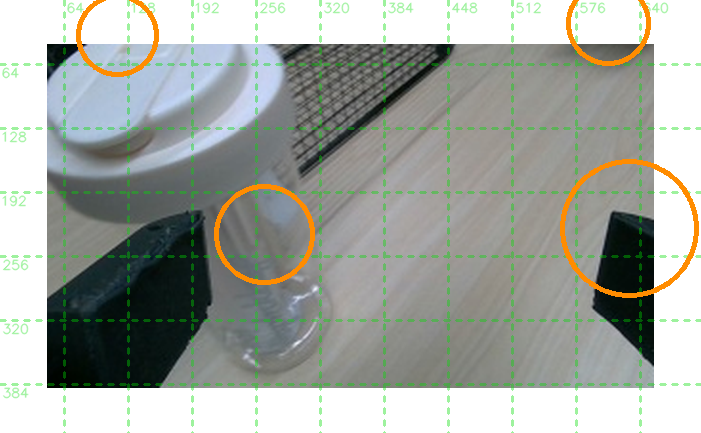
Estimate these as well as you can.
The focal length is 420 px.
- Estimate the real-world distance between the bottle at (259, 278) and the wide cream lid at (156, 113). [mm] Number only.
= 85
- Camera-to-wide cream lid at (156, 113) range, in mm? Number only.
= 112
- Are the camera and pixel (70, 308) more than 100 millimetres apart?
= no
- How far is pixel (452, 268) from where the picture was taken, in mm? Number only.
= 273
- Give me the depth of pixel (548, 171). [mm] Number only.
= 318
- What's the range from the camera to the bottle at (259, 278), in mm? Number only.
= 176
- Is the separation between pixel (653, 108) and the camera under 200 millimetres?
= no
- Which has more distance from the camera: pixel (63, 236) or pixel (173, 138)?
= pixel (63, 236)
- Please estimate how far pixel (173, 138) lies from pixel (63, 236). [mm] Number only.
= 284
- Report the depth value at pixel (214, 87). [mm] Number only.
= 120
